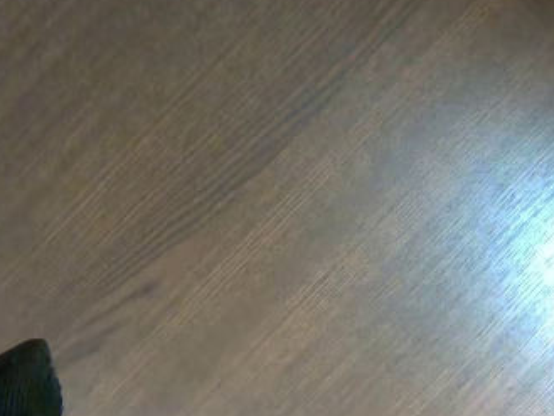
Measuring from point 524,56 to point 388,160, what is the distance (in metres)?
0.111

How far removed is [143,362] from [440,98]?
25.1cm

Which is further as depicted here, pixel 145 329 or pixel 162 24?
pixel 145 329

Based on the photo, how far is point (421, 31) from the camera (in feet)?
1.068

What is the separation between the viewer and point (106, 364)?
360 mm

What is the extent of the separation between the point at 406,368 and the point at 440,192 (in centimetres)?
12.0

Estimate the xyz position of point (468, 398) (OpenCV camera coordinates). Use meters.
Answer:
(0.133, 0.130, 0.375)

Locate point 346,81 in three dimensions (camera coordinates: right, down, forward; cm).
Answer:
(4.3, -7.8, 33.0)

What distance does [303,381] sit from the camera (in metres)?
0.367

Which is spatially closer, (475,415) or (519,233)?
(519,233)

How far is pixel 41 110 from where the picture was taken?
1.073 ft

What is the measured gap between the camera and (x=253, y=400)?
36.8cm

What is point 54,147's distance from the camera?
33.2 centimetres

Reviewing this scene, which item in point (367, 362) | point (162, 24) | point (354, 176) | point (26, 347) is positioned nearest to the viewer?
point (26, 347)

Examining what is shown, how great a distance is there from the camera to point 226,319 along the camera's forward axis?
0.357 meters

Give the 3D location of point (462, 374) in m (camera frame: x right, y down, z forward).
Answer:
(0.127, 0.113, 0.372)

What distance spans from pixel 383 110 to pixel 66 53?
191mm

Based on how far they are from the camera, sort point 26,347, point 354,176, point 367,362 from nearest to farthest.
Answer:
point 26,347
point 354,176
point 367,362

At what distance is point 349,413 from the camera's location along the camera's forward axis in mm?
373

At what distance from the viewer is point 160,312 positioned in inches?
13.94

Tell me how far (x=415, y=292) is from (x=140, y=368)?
18.2 cm

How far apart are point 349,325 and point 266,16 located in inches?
7.99
